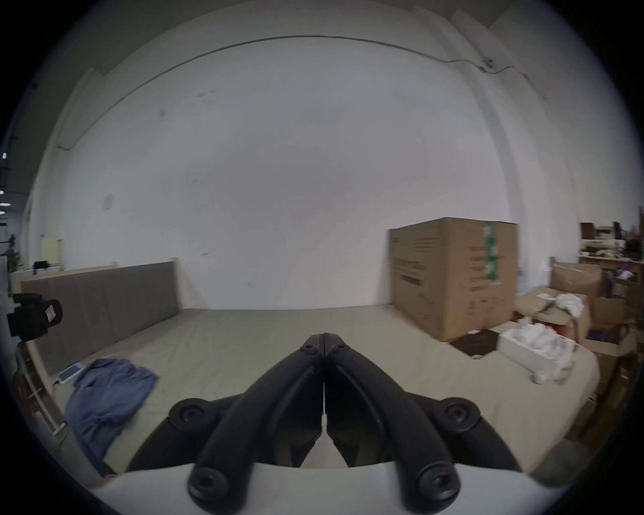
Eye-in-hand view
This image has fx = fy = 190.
depth of pixel <286, 374> = 6.8cm
pixel <412, 405> distance from viewpoint = 4.7cm
pixel <291, 390>/pixel <188, 112> closer to camera = pixel <291, 390>
pixel <266, 411> depth (from camera) = 4.6cm
